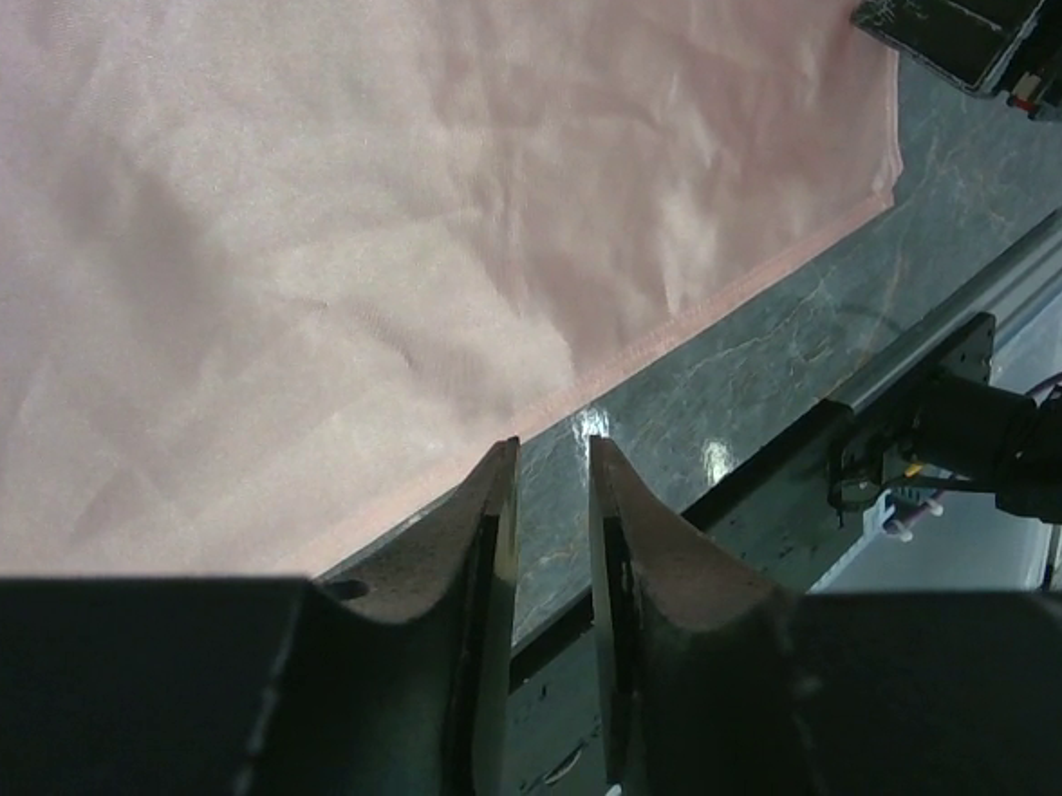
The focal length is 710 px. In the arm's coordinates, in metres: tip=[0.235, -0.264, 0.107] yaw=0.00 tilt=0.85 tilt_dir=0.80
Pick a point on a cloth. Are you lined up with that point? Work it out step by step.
Cloth: pixel (340, 204)
Spot straight below the gripper: (362, 350)
Offset right in the image ≈ -0.003 m
Offset up in the image ≈ 0.045 m
Image right, in the arm's axes = (cos(yaw), sin(yaw)) = (cos(0.00), sin(0.00)) = (1.000, 0.000)
Image up, in the arm's axes = (-sin(yaw), cos(yaw)) = (0.000, 1.000)
Move = offset right × image right + offset up × image up = -0.003 × (1.000, 0.000) + 0.045 × (0.000, 1.000) = (-0.003, 0.045) m
Goal = tip + move = (0.235, -0.264) + (-0.003, 0.045) = (0.232, -0.219) m
Length of the move = √((-0.003)² + 0.045²) = 0.045 m
Lined up (within 0.02 m)? 0.045 ≥ 0.02, so no
